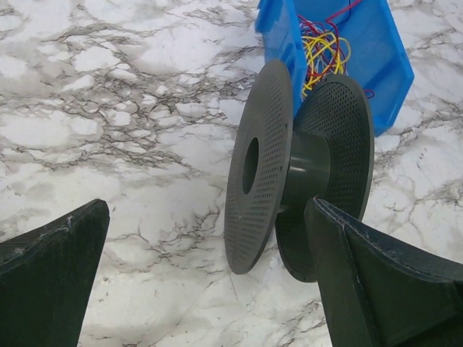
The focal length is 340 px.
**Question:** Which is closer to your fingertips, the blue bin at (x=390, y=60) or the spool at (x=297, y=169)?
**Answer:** spool

